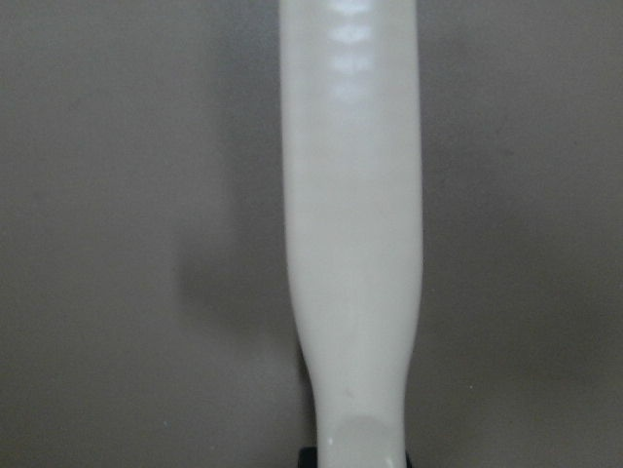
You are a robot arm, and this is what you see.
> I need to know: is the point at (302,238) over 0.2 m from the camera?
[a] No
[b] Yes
a
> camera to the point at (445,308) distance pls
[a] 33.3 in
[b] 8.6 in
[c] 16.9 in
b
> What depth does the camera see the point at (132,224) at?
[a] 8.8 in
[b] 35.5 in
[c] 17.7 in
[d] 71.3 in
a
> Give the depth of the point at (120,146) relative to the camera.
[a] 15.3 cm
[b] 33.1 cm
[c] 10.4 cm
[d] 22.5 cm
d
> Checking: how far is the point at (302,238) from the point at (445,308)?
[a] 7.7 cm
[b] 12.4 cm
b
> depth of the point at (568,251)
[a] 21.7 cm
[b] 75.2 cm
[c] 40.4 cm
a
